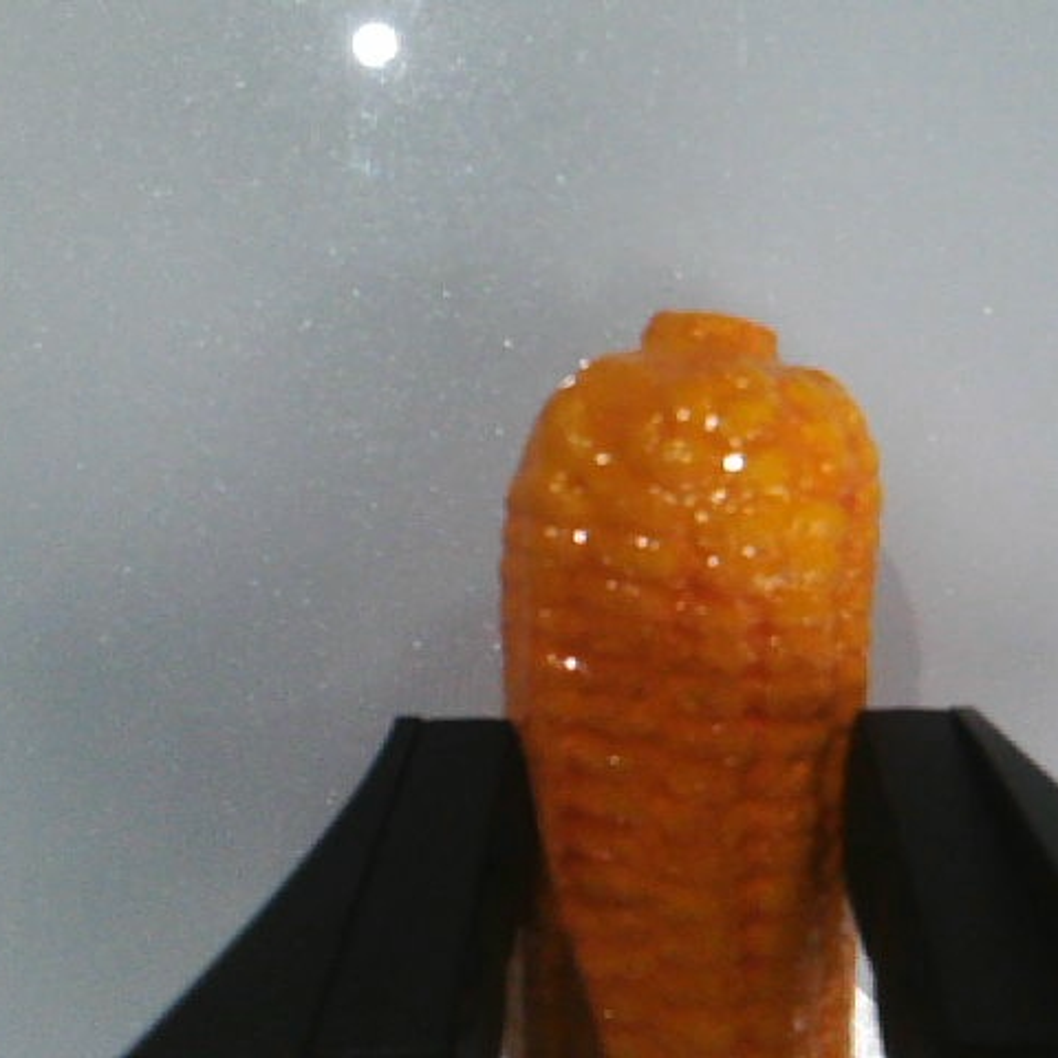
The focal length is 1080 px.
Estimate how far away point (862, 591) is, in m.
0.114
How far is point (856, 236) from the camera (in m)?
0.164
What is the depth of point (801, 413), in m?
0.109
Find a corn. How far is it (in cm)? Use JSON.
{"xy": [688, 563], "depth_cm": 10.2}
